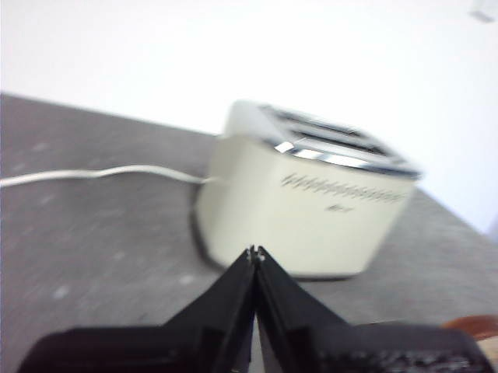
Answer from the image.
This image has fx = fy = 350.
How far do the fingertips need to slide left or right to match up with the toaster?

1.9 inches to the right

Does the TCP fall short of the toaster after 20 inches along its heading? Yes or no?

no

